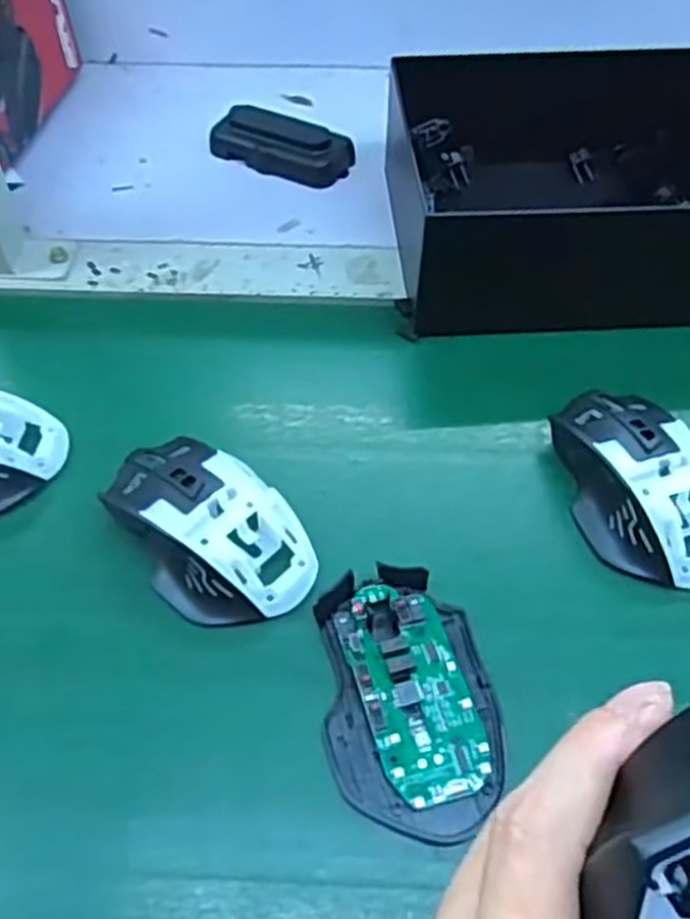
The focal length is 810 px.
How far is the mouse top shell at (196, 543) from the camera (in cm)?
39.2
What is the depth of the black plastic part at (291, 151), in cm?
60.5
